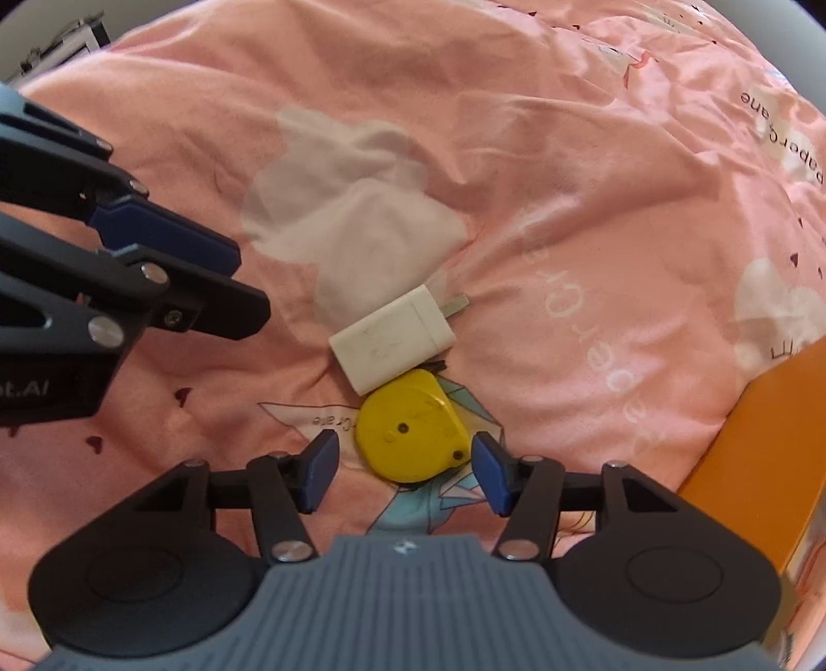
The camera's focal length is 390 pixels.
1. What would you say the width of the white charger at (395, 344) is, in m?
0.032 m
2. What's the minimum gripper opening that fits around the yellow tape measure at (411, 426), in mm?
53 mm
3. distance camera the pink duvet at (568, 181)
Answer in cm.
18.8 cm
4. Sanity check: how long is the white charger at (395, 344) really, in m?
0.074 m
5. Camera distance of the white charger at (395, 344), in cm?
18.5 cm
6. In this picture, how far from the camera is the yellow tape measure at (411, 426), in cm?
18.7 cm
